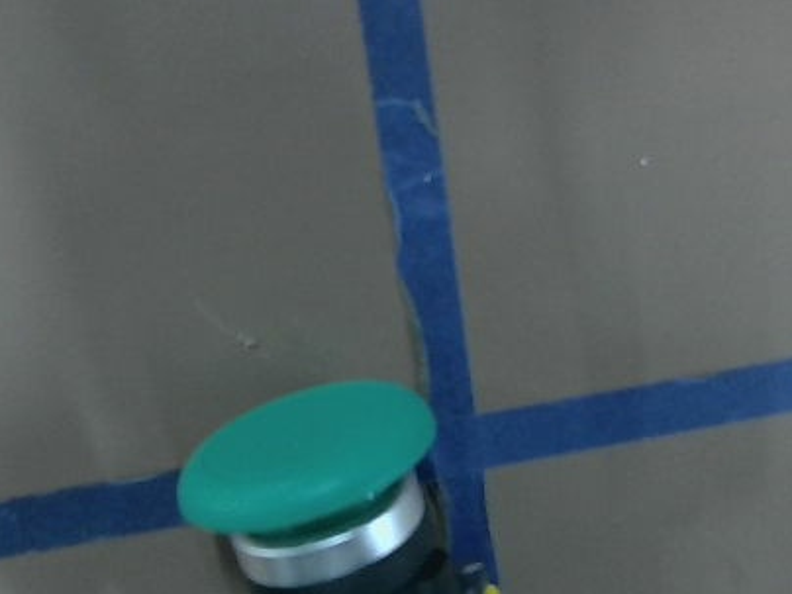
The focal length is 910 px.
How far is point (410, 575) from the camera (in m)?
0.13
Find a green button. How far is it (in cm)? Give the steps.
Position in the image: (316, 455)
Edge pixels: (179, 492), (434, 423)
Apparent size = sqrt((434 - 179)**2 + (492 - 423)**2) = 264 px
True size ~ 3.7 cm
Depth = focal length * true size / apparent size = 910 * 3.7 / 264 = 12.8 cm
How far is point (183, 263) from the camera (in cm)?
14.6
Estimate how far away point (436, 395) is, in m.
0.16
